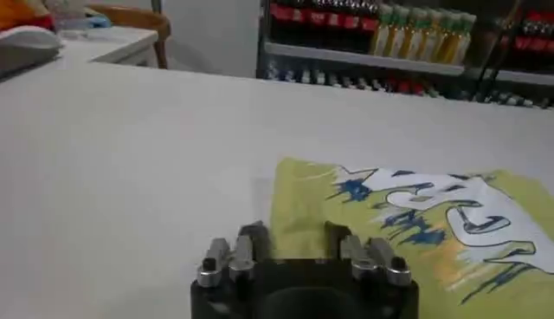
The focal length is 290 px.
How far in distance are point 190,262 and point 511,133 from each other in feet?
1.799

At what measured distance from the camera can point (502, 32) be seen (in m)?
1.106

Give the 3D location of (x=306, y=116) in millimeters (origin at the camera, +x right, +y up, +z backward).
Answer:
(45, 72, -444)

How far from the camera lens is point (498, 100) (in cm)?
140.3

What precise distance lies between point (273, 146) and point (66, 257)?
232mm

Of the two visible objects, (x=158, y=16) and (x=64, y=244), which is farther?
(x=158, y=16)

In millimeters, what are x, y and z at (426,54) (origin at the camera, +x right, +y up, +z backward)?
(654, 479, -1250)

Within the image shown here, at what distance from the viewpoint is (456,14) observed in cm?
119.2

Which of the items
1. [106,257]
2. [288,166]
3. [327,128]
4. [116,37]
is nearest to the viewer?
[106,257]

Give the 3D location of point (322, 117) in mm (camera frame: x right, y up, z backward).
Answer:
(69, 71, -446)

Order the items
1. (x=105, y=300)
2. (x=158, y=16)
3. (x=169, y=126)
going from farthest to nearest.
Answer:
1. (x=158, y=16)
2. (x=169, y=126)
3. (x=105, y=300)

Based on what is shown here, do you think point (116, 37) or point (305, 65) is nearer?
point (116, 37)

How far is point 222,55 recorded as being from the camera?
5.862ft

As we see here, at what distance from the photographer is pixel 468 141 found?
432mm

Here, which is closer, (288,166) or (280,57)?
(288,166)

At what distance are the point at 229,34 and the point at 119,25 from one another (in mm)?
588

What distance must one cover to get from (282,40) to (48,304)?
1.250 meters

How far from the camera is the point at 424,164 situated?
359mm

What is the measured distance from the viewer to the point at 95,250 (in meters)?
0.203

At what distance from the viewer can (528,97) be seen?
4.831ft

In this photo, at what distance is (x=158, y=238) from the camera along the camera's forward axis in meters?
0.218

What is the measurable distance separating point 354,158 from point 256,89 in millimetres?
248

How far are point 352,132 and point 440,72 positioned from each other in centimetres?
111.8
